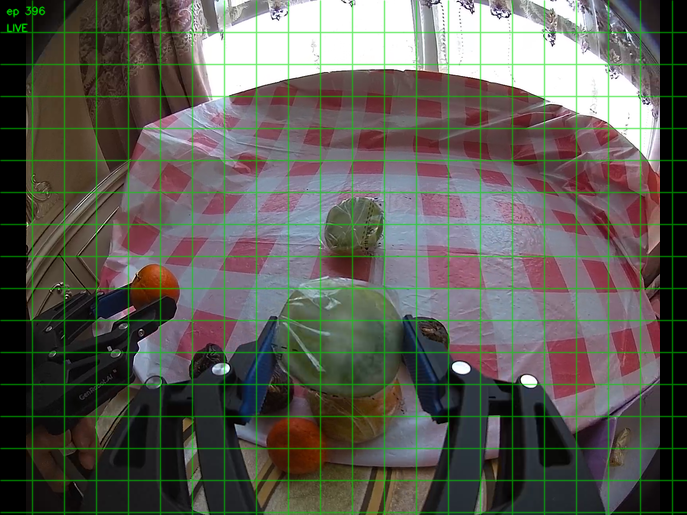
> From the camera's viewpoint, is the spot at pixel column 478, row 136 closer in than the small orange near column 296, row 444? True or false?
false
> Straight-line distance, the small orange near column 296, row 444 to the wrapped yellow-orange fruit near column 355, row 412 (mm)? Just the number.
40
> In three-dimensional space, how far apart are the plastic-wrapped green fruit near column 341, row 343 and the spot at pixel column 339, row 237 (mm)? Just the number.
143
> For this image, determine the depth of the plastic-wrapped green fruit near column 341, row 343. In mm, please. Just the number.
103
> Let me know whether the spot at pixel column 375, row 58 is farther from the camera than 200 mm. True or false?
true
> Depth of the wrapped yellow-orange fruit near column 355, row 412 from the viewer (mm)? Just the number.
120
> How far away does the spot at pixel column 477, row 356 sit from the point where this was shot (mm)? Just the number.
159
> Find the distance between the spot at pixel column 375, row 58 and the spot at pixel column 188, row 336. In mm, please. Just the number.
742
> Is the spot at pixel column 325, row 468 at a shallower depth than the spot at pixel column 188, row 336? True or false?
true
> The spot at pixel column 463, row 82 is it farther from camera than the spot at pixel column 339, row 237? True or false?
true
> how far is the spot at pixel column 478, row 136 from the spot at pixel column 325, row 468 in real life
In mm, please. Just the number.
585
